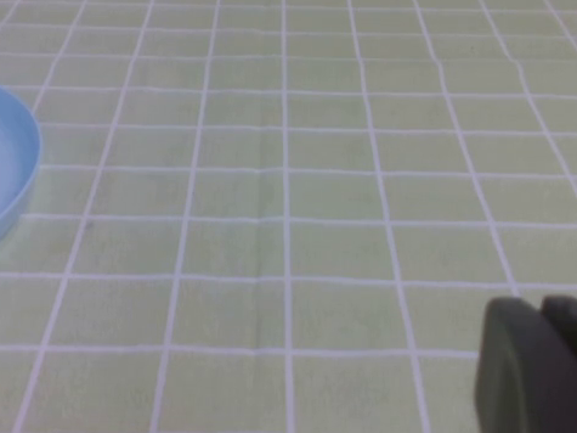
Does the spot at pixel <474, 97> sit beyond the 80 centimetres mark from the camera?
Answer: no
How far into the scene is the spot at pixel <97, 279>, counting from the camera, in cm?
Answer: about 32.8 centimetres
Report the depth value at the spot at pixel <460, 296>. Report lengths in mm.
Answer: about 329 millimetres
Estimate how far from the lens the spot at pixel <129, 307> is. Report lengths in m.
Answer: about 0.316 metres
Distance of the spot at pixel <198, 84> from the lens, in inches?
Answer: about 18.3 inches
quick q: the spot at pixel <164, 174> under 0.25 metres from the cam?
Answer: no
